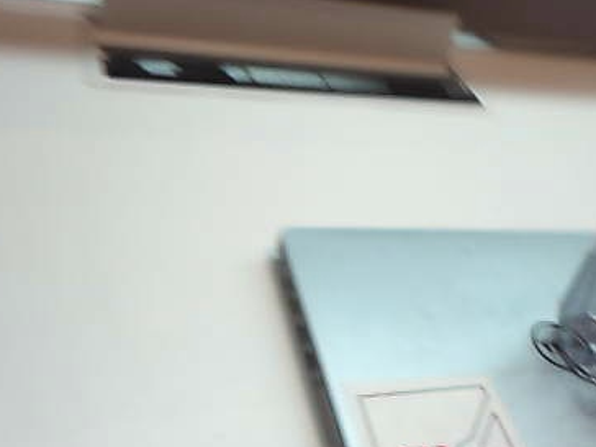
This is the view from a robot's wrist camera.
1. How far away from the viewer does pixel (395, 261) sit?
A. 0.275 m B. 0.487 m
B
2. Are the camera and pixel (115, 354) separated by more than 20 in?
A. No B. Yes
A
